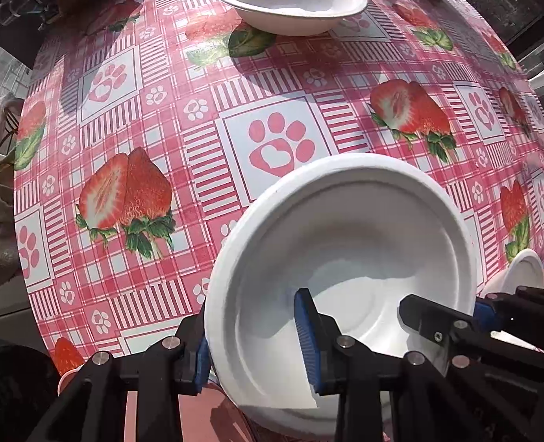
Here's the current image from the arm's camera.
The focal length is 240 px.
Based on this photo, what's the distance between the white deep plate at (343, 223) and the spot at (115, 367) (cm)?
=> 12cm
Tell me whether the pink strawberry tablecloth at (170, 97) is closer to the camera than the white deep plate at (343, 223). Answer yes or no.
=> no
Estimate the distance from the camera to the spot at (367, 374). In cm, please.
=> 6cm
